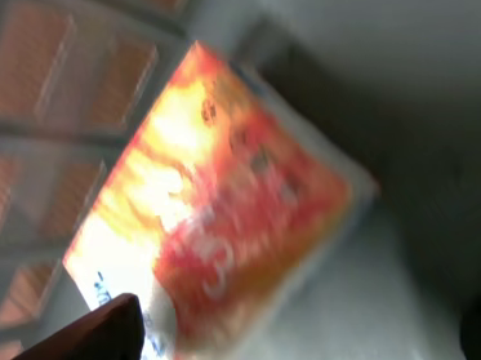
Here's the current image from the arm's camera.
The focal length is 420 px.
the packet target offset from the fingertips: left: 0.01m; up: 0.03m; forward: 0.01m
